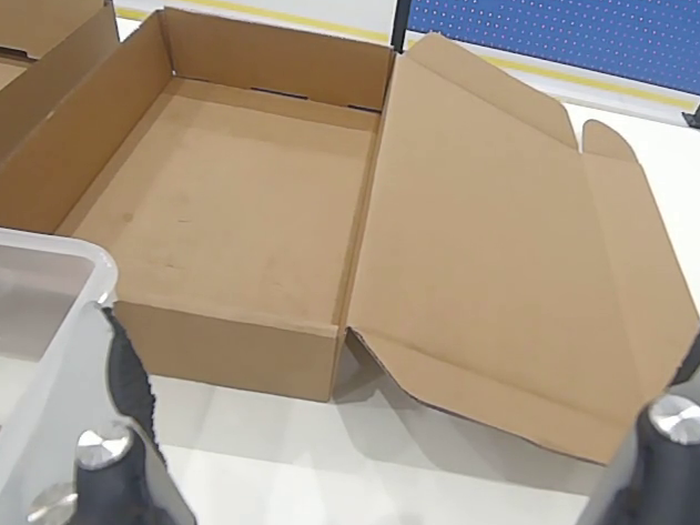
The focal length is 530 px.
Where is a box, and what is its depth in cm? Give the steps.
Location: (279, 192)
Endpoints: (16, 149), (684, 281)
Apparent size = sqrt((684 - 16)^2 + (281 - 149)^2) = 681 px
Physical size: about 48.4 cm
Distance from the camera = focal length * physical size / apparent size = 530 * 48.4 / 681 = 37.7 cm
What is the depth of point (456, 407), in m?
0.238
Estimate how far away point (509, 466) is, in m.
0.300
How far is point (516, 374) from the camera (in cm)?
29.8
